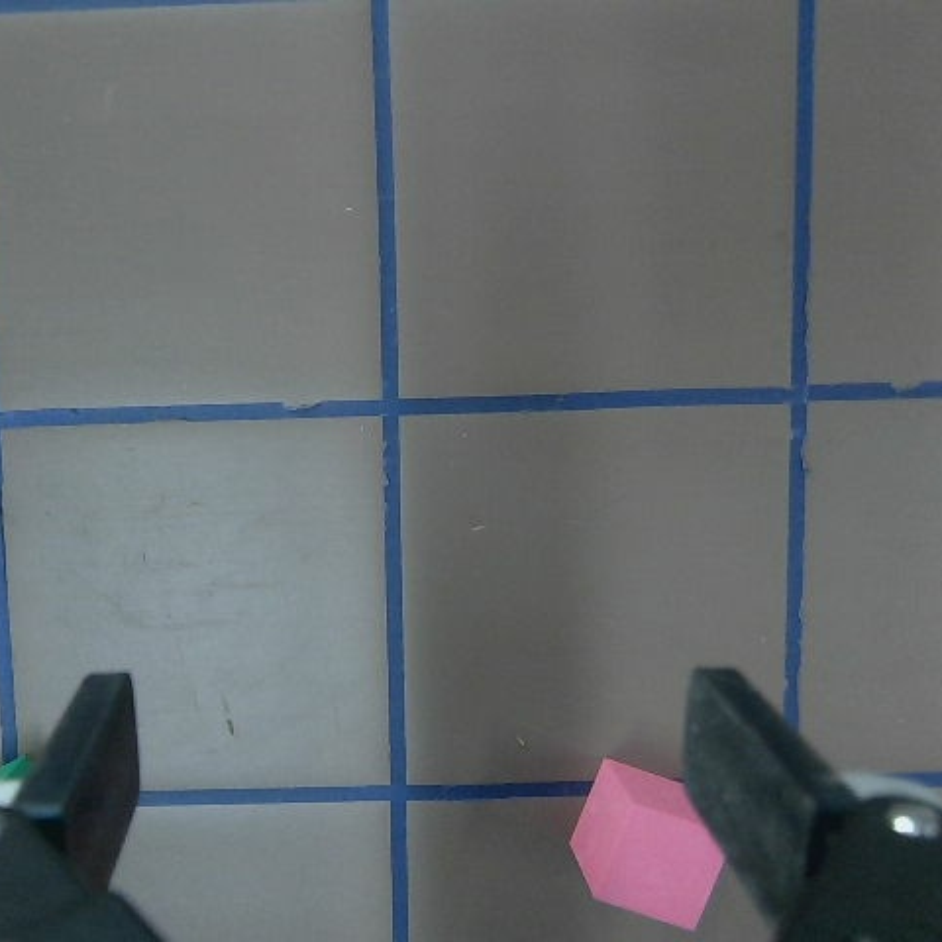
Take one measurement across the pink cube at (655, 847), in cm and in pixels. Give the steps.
Physical span: about 7.9 cm
Edges: (580, 821), (719, 869)
Apparent span = sqrt((719 - 580)^2 + (869 - 821)^2) = 147 px
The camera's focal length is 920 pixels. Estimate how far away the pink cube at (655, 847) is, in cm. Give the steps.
Distance = focal length * physical span / apparent span = 920 * 7.9 / 147 = 49.4 cm
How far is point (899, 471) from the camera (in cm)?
53.9
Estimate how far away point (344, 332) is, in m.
0.536
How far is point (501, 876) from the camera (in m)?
0.566
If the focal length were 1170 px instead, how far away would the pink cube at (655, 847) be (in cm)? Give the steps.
Distance = focal length * physical span / apparent span = 1170 * 7.9 / 147 = 62.9 cm
